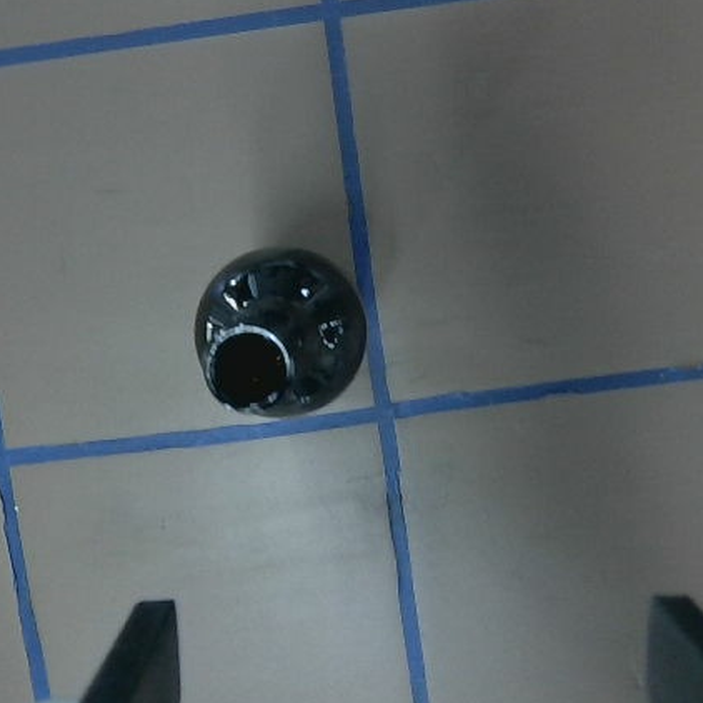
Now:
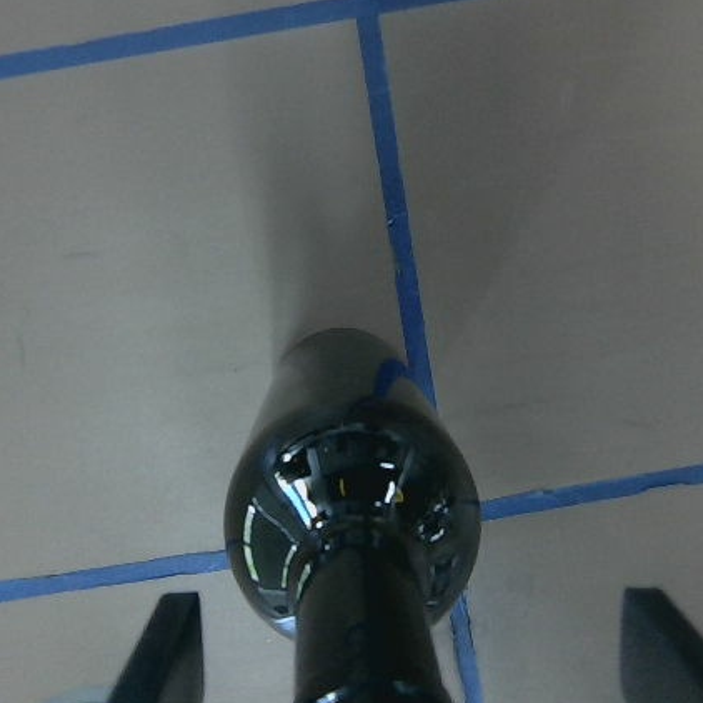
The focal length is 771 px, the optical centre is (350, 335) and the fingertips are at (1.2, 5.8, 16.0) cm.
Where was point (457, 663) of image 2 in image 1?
[391, 533]
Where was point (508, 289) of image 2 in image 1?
[435, 230]
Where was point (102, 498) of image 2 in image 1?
[117, 383]
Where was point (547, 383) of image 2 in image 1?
[464, 306]
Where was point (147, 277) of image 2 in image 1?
[159, 210]
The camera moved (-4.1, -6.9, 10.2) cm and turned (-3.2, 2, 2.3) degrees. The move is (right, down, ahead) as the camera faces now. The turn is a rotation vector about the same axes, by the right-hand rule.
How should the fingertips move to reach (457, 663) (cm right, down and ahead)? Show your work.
Match in image 1: (391, 533)
Lens distortion: small
Corrected for the turn = (391, 533) rotated by (3.2, -2, -2.3) degrees = (371, 486)
Disparity in y = 486 - 663 = -177 px
Pixels from centre = 486 - 335 = 151 px
Depth = (focal length * move down - pixels from centre * move ahead) / disparity = (771 * (-6.9) - 151 * 10.2) / (-177) = (-5319.9 - 1540.2) / (-177) = -6860.1 / (-177) = 38.8 cm
Right of the camera = (x - centre x) * depth / focal length = (457 - 350) * 38.8 / 771 = 5.4 cm
Down from the camera = (y - centre y) * depth / focal length = (663 - 335) * 38.8 / 771 = 16.5 cm
From the fingertips = (right, down, depth) - fingertips = (5.4, 16.5, 38.8) - (1.2, 5.8, 16.0) = (4.2, 10.7, 22.8) cm
Between the fingers? no
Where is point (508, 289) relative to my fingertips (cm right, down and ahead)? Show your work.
Match in image 1: (435, 230)
Lens distortion: small
Corrected for the turn = (435, 230) rotated by (3.2, -2, -2.3) degrees = (403, 183)
Disparity in y = 183 - 289 = -106 px
Pixels from centre = 183 - 335 = -152 px
Depth = (focal length * move down - pixels from centre * move ahead) / disparity = (771 * (-6.9) - (-152) * 10.2) / (-106) = (-5319.9 - (-1550.4)) / (-106) = -3769.5 / (-106) = 35.6 cm
Right of the camera = (x - centre x) * depth / focal length = (508 - 350) * 35.6 / 771 = 7.3 cm
Down from the camera = (y - centre y) * depth / focal length = (289 - 335) * 35.6 / 771 = -2.1 cm
From the fingertips = (right, down, depth) - fingertips = (7.3, -2.1, 35.6) - (1.2, 5.8, 16.0) = (6.1, -7.9, 19.6) cm
Between the fingers? no
